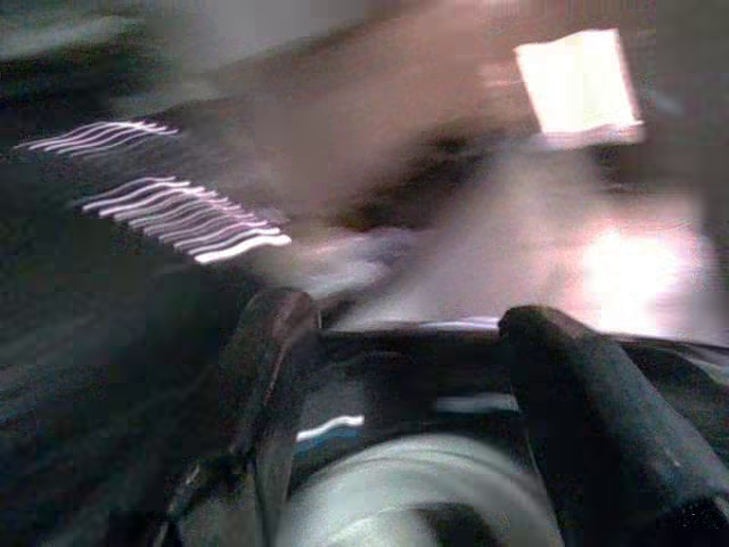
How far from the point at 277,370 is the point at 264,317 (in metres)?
0.01

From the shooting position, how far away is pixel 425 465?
16.56 inches

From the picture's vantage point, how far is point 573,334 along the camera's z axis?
0.265ft

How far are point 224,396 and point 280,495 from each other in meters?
0.02

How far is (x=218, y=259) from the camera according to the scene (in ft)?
1.31

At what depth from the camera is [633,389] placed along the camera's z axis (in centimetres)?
6.6

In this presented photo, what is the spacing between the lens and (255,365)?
72mm

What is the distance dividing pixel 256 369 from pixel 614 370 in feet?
0.18

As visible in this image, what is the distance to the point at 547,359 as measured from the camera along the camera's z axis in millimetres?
81

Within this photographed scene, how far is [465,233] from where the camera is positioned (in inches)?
38.26

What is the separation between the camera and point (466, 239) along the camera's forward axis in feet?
3.19

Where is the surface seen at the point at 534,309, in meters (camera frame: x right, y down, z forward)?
(0.036, 0.008, 0.098)

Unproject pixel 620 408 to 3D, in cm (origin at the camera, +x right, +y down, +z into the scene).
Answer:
(3.5, 1.9, 6.4)

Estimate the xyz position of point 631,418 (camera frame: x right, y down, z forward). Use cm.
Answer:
(3.6, 2.0, 6.2)

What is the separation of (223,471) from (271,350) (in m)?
0.02

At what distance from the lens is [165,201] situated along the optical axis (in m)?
0.39

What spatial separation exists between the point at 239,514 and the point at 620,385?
56mm
